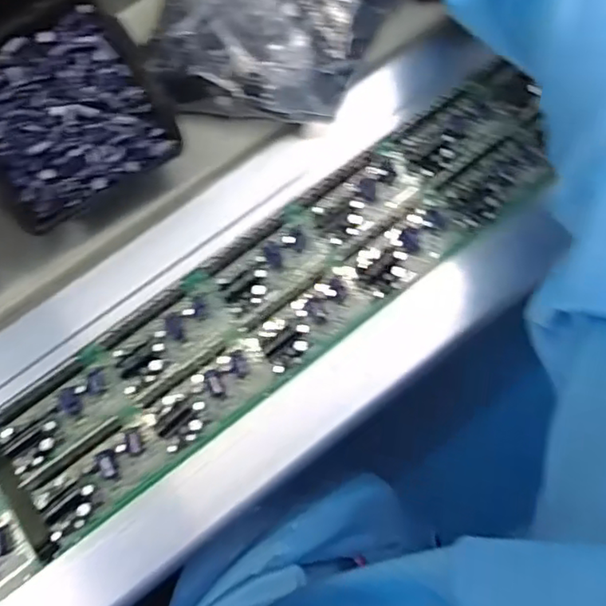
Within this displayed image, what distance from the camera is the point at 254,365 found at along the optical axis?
408 millimetres

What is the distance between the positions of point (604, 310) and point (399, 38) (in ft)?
0.916

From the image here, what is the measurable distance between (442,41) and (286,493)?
0.410 meters

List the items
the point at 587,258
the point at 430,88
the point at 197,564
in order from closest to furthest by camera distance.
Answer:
the point at 587,258
the point at 430,88
the point at 197,564

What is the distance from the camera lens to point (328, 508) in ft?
1.877

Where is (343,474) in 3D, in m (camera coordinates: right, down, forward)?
(0.034, 0.153, 0.578)

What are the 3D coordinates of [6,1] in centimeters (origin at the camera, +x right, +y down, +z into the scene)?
(-21.3, -21.7, 39.8)

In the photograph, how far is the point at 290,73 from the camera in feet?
1.249

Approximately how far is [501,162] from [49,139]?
0.318m

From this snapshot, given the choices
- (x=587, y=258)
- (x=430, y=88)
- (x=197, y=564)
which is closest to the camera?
(x=587, y=258)

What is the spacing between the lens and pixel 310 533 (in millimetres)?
564

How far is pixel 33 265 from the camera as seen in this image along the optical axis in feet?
1.308

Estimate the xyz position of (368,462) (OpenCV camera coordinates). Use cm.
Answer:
(5.8, 14.3, 58.0)

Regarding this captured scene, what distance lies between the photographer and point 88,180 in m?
0.375

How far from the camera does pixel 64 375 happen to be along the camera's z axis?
0.389 meters

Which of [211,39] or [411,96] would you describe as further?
[411,96]

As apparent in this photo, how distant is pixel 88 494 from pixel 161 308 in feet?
0.403

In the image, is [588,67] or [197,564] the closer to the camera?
[588,67]

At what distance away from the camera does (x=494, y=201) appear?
1.382 feet

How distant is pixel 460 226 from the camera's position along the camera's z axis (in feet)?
1.393

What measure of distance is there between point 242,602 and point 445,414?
0.234m

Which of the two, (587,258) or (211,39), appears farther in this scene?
(211,39)
